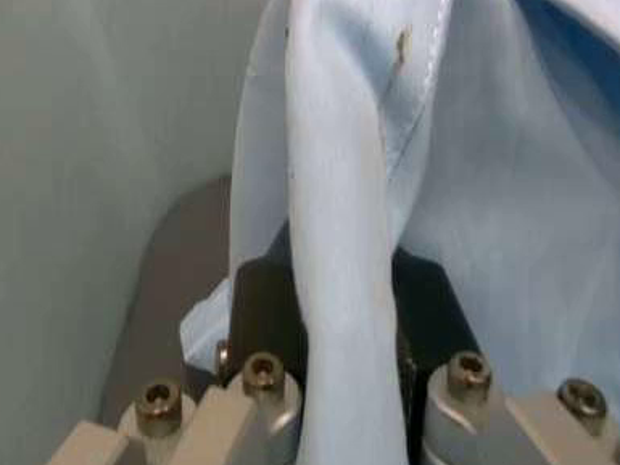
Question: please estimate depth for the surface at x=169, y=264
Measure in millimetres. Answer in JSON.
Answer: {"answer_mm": 736}

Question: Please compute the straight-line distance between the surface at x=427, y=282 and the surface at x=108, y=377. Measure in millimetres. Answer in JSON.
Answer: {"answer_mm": 626}

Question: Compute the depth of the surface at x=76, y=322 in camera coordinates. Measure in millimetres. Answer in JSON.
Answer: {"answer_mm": 614}

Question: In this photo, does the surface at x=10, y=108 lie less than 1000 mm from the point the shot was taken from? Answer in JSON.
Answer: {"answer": true}

